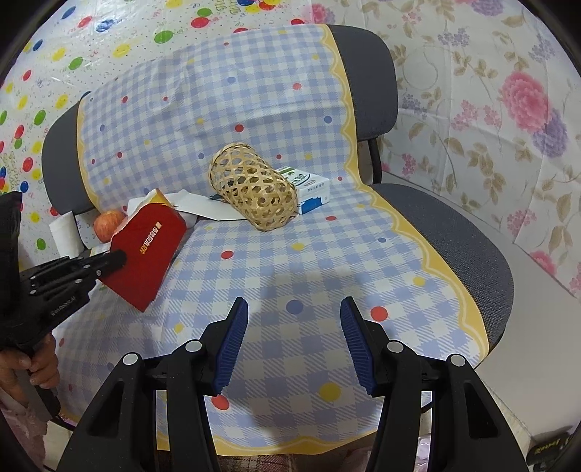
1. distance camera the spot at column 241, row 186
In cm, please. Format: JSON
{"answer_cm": 27.0}
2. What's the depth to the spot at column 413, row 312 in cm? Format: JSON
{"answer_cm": 16.8}
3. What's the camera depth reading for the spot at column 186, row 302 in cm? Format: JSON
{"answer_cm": 19.5}
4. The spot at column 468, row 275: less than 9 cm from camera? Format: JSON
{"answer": false}
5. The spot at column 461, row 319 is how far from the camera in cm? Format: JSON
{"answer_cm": 14.9}
